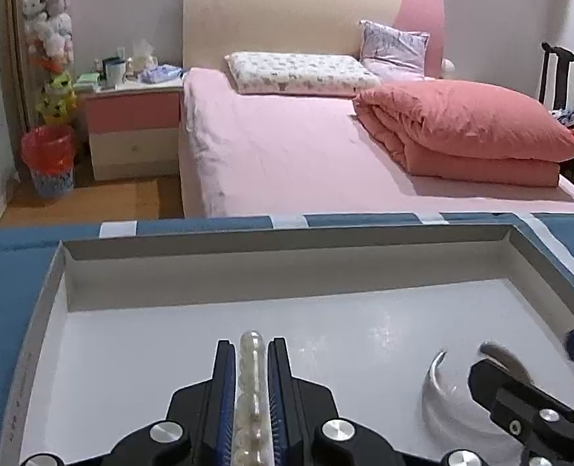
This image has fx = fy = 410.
Give the depth of the pink-sheeted bed at [285, 151] relative to the camera. Give it in meters.
approx. 1.18 m
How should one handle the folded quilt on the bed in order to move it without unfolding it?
Support it from underneath with both arms and keep its layers together while lifting.
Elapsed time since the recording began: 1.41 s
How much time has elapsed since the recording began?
1.41 seconds have elapsed since the recording began.
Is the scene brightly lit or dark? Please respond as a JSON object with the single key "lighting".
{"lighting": "brightly lit"}
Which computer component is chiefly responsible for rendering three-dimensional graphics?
The graphics processing unit (GPU)
depth from camera for the spot at pixel [471, 310]
Give it in meters.
approx. 0.25 m
If I'm looking through this camera, how far away is the spot at pixel [44, 78] in meters?
approx. 1.62 m
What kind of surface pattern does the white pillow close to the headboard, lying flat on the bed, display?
It displays a pattern of small, scattered spots or motifs on a white background.
Guess how far the spot at pixel [245, 465] is from the lens. Give it in meters.
approx. 0.10 m
